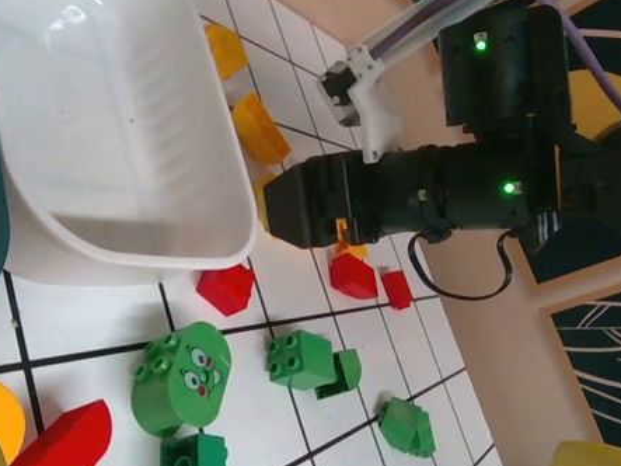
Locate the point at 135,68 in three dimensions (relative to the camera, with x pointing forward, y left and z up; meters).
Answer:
(0.395, 0.126, 0.118)

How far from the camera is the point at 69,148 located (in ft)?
1.06

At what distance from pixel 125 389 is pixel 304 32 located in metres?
0.57

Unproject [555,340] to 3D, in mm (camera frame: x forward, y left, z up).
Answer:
(733, -317, -140)

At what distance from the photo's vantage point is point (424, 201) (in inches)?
14.23

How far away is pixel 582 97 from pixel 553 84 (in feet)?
1.57

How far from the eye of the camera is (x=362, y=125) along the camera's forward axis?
1.280 feet

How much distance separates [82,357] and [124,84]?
20.3 centimetres

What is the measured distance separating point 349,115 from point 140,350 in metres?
0.21

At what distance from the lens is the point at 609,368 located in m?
0.70

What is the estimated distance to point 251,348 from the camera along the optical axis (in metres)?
0.39

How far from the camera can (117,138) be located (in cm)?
36.2

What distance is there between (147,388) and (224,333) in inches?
3.74

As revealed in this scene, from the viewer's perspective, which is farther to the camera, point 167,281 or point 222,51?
point 222,51

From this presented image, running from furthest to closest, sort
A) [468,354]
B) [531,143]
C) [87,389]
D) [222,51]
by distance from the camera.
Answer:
[468,354] → [222,51] → [531,143] → [87,389]

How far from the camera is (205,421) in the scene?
0.941ft

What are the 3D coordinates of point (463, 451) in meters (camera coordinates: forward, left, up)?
(0.620, -0.171, -0.245)

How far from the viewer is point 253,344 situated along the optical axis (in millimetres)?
394

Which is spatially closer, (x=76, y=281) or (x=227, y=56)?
(x=76, y=281)

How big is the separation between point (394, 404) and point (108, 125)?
0.34m

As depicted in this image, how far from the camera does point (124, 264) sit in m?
0.24

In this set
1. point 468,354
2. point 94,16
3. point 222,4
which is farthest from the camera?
point 468,354
